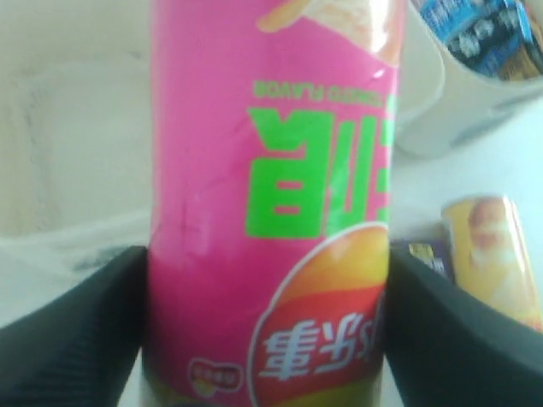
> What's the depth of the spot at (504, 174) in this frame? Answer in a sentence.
The spot at (504, 174) is at a depth of 48.4 centimetres.
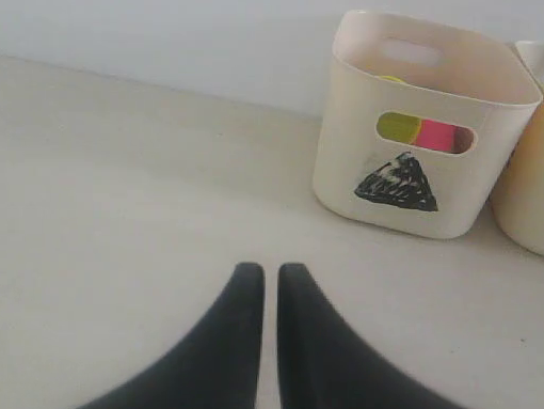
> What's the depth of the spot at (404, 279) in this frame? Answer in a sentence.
The spot at (404, 279) is at a depth of 43.4 centimetres.
